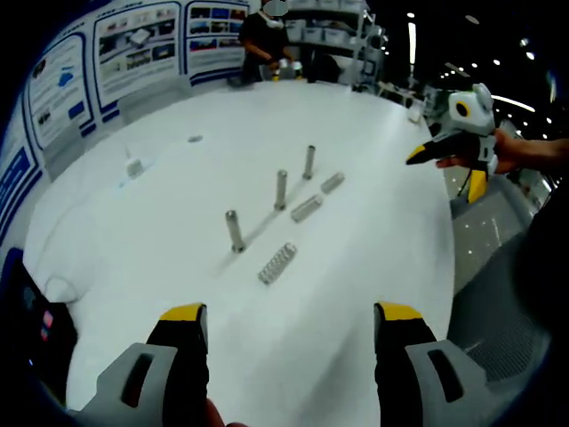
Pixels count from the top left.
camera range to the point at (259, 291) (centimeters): 18.0
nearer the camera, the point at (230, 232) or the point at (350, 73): point at (230, 232)
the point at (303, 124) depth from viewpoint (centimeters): 48.7
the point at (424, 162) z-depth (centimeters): 25.8
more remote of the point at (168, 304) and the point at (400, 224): point at (400, 224)
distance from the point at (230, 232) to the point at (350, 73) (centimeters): 250.1
